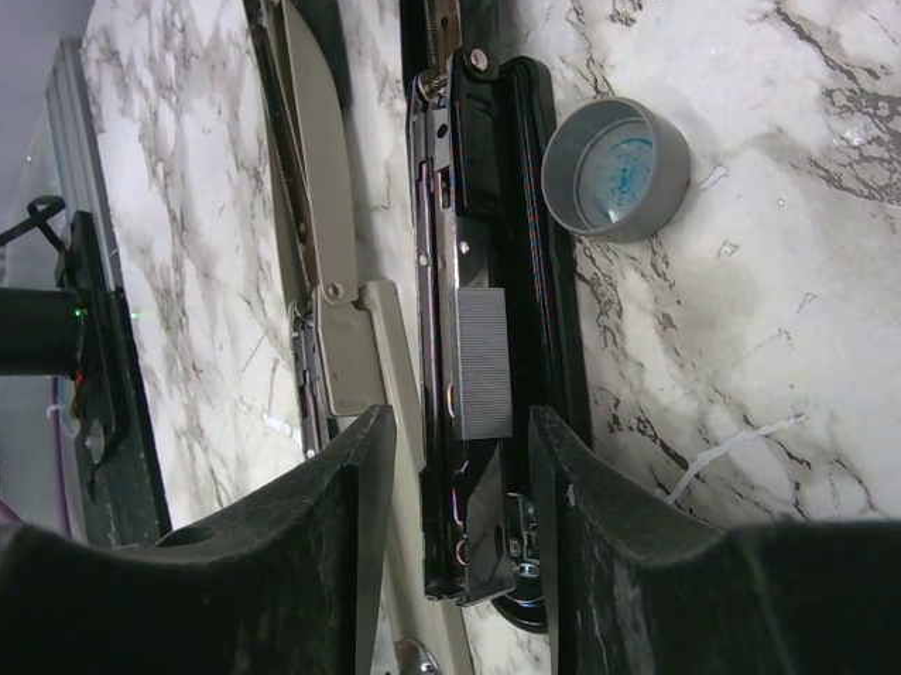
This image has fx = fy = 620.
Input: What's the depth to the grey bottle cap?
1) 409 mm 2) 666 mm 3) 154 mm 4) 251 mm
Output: 3) 154 mm
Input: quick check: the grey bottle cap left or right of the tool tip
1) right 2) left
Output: 1) right
